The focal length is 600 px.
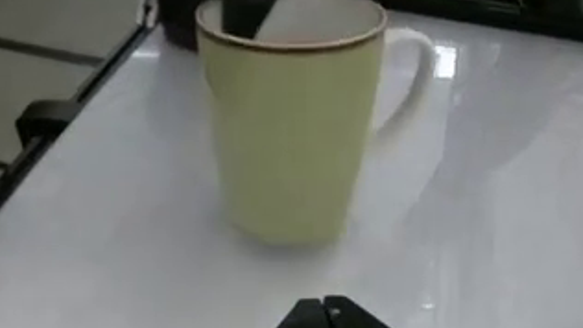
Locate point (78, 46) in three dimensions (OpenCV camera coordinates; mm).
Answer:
(-875, -476, 2446)

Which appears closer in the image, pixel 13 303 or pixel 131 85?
pixel 13 303

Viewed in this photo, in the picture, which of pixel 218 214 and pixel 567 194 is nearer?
pixel 218 214

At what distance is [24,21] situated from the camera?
8.471 feet

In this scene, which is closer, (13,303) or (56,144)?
(13,303)

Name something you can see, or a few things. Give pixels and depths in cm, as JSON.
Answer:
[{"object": "cream mug", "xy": [292, 117], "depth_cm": 28.5}]

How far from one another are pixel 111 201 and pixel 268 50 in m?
0.164

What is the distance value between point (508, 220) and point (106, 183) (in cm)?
26.1

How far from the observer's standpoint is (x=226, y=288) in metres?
0.326

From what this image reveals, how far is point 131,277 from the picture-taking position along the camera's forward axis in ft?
1.067

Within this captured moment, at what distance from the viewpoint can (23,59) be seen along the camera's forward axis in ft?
7.668

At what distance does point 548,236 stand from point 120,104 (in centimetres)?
31.5

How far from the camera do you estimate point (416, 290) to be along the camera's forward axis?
0.337m

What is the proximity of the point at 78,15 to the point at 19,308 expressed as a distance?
8.523 ft

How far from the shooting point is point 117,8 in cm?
273.8

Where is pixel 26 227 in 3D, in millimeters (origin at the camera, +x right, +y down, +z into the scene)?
(-159, 38, 347)

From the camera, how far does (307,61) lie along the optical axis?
0.880 feet

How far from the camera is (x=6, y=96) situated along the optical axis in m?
2.136
